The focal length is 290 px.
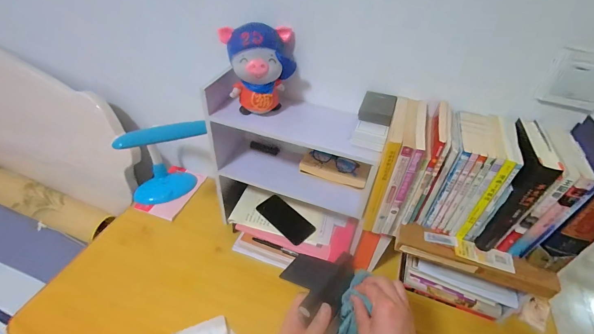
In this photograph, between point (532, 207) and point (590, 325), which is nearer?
point (532, 207)

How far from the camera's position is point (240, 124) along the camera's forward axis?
655 millimetres

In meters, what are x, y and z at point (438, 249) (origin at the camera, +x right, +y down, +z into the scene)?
(0.274, 0.160, 0.575)

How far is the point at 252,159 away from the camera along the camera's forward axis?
0.752 metres

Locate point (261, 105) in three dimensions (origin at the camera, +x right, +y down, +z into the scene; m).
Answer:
(-0.076, -0.130, 0.616)

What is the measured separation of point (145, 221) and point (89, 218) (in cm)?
56.8

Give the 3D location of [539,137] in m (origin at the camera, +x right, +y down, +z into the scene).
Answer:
(0.410, -0.051, 0.499)

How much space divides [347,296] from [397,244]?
9.66 inches

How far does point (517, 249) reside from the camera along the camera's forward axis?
0.565 metres

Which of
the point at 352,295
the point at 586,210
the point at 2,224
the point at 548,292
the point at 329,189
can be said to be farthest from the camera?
the point at 2,224

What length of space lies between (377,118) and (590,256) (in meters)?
2.349

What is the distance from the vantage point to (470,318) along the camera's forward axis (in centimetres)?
70.7

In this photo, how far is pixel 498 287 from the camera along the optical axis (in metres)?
0.658

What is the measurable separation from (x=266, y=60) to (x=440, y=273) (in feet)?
2.028

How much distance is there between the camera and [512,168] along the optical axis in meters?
0.472

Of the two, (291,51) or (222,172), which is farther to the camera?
(222,172)

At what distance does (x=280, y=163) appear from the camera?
2.456ft

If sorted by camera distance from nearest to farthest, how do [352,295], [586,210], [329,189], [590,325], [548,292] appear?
[352,295], [586,210], [548,292], [329,189], [590,325]

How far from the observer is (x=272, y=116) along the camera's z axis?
0.666 m

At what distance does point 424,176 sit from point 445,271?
11.73 inches

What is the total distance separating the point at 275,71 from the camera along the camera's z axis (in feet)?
1.915

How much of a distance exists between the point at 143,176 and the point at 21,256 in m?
0.638

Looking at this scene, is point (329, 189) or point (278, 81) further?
point (329, 189)
